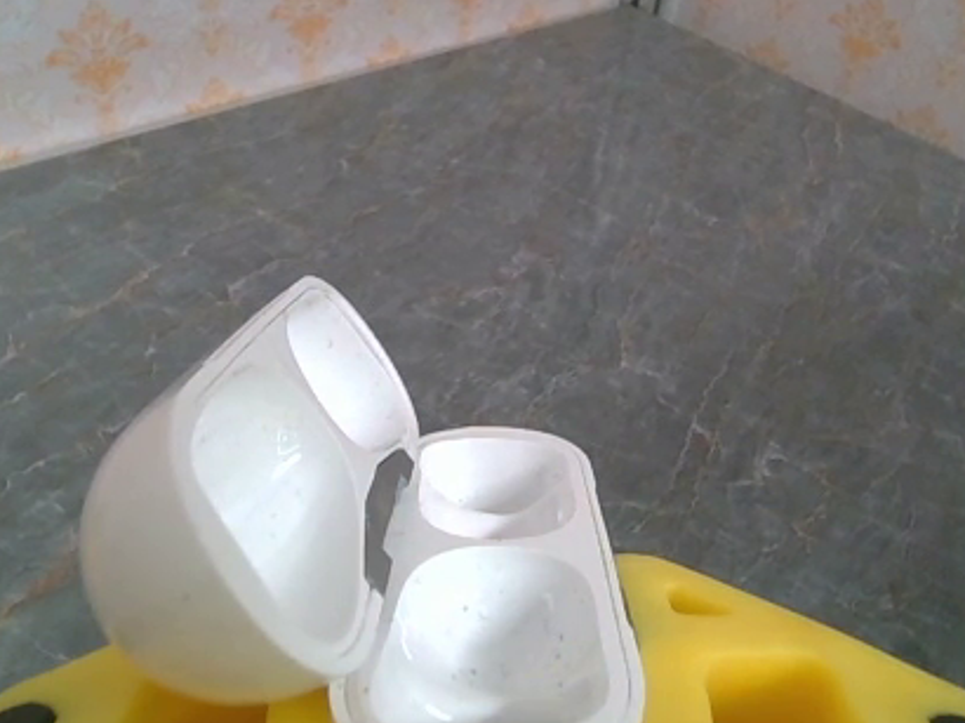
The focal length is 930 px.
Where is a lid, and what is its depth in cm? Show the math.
Pixel: (238, 509)
Edge pixels: (166, 396), (373, 637)
Size in the image = √((373 - 166)² + (637 - 396)²) = 318 px
Real size ≈ 2.2 cm
Depth = focal length · real size / size in the image = 930 · 2.2 / 318 = 6.4 cm
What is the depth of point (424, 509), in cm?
8.0
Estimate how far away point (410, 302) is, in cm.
43.4
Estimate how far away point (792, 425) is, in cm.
39.8
